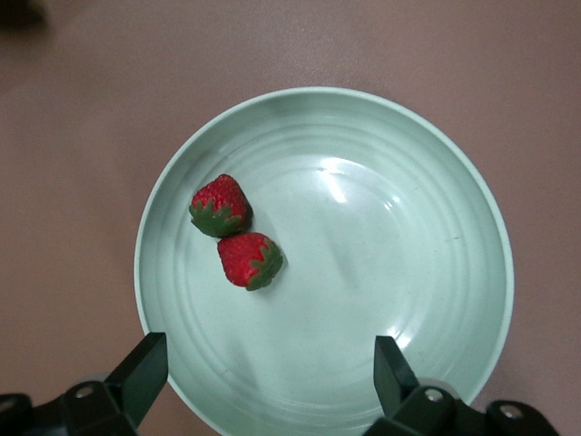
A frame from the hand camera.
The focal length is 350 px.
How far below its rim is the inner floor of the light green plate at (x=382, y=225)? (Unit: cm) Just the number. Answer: 2.1
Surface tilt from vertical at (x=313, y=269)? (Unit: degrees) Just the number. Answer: 89
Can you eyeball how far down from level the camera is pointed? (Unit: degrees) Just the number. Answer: 78
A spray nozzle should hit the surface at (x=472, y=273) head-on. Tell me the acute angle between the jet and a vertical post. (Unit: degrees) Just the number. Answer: 37
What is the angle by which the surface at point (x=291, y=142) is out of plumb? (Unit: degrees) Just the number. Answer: 69
